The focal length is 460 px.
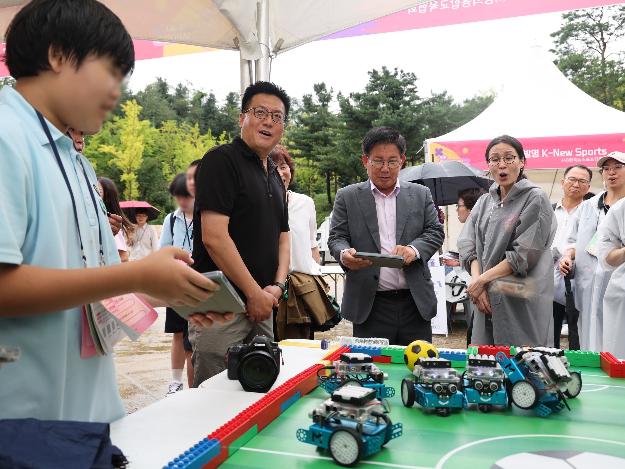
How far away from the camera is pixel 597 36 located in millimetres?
26171

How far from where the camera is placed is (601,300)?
11.2 ft

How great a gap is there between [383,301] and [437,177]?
182 inches

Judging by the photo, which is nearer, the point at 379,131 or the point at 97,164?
the point at 97,164

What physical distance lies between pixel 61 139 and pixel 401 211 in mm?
2143

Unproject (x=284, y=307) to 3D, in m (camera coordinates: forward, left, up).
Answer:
(3.27, 0.20, -0.52)

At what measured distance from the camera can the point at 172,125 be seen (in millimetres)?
767

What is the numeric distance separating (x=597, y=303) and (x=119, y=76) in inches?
148

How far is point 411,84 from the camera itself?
2828 centimetres

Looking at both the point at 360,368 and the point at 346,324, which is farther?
the point at 346,324

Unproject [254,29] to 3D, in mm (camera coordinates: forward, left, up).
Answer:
(3421, 431, 1528)

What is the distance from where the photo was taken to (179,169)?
62 centimetres

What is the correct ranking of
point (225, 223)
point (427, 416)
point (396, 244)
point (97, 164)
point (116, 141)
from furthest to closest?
1. point (396, 244)
2. point (225, 223)
3. point (427, 416)
4. point (97, 164)
5. point (116, 141)

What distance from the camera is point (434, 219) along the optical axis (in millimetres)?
2867

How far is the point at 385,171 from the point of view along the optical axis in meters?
2.79

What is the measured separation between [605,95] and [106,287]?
1177 inches

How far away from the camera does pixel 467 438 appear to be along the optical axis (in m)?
1.13

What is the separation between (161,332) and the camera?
671 centimetres

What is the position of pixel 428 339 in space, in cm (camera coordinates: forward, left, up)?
(271, -69, -62)

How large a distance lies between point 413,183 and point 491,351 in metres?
1.33

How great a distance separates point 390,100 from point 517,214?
25.9m

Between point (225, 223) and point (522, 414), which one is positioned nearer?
point (522, 414)

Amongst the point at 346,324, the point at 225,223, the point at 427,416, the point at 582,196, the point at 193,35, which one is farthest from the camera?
the point at 346,324
